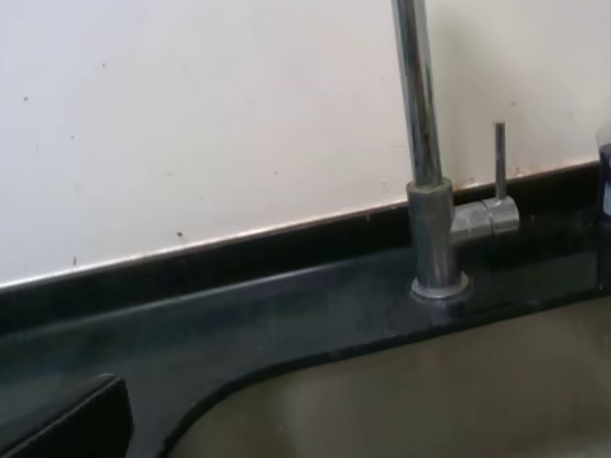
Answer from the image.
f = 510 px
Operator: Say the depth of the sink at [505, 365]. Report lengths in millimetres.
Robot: 407mm.
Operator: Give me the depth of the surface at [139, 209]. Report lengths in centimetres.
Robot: Close to 51cm.
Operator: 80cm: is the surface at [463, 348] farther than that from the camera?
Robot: no
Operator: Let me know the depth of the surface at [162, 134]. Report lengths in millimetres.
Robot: About 483mm.
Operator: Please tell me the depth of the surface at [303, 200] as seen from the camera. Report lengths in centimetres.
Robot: About 51cm from the camera.
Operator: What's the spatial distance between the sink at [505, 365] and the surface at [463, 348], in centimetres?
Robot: Roughly 4cm in a straight line.
